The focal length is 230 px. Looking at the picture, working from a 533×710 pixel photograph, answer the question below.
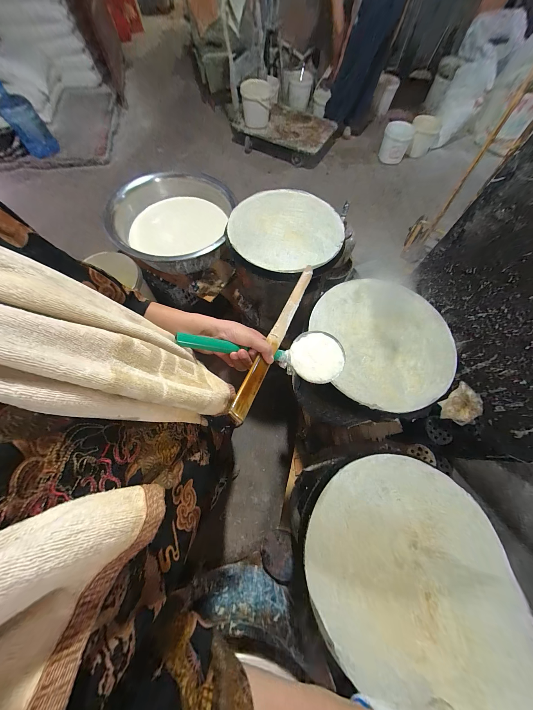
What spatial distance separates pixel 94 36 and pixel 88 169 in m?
0.599

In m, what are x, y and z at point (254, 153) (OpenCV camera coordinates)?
(-0.110, -1.861, 2.144)

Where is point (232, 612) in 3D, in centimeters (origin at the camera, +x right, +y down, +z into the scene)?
(-7.3, 55.1, 49.6)

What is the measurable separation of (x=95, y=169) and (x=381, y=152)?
1.866 meters

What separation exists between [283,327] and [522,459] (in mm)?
920

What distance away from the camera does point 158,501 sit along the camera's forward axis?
16.9cm

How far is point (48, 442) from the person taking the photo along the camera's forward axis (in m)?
0.153

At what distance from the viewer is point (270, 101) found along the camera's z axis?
1.767m

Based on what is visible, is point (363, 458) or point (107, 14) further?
point (107, 14)

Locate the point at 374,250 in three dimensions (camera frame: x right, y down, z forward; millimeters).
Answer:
(675, -653, 1449)

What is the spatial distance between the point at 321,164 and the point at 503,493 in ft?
7.817

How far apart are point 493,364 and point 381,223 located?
3.808 feet

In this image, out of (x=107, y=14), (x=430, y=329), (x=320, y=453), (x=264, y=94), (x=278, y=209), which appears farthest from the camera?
(x=264, y=94)

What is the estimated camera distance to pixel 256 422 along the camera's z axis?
3.871ft

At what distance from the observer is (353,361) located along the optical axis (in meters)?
0.546

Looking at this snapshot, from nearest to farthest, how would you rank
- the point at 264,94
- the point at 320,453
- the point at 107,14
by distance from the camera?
the point at 320,453 < the point at 107,14 < the point at 264,94

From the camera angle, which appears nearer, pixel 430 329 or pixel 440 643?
pixel 440 643

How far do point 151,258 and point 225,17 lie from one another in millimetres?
1173

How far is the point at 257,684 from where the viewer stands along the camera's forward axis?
26.1 centimetres

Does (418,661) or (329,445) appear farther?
(329,445)

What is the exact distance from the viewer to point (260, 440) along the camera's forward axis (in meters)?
1.178

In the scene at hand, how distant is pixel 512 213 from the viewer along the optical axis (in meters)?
0.461

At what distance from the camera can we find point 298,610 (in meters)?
0.628
